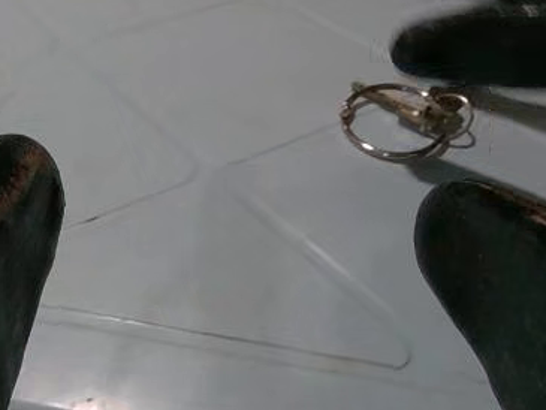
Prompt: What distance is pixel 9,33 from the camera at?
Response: 0.283 m

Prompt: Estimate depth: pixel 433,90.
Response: 0.262 m

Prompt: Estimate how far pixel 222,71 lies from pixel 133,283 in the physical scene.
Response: 0.120 m

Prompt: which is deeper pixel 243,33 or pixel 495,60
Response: pixel 243,33

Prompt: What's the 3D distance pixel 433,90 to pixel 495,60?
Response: 0.067 m

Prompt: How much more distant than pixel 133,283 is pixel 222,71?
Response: 0.082 m

